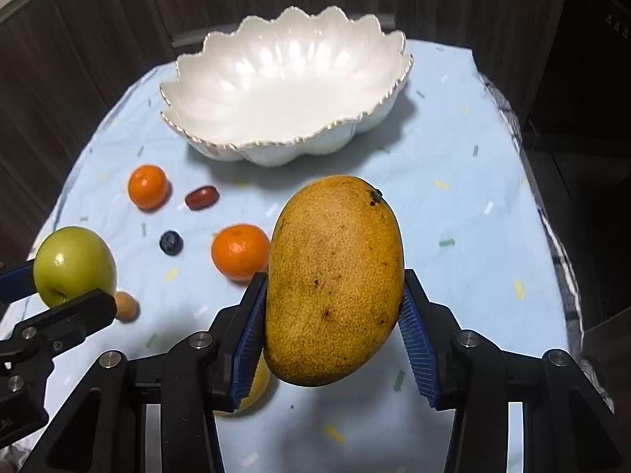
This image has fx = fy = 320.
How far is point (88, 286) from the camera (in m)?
0.11
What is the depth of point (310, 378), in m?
0.09
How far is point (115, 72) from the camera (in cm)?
78.6
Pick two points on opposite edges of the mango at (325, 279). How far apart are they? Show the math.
True span ≈ 4.5 cm
Endpoints: (268, 277), (403, 284)
Span in pixels = √((403 − 268)² + (284 − 277)²) = 135 px
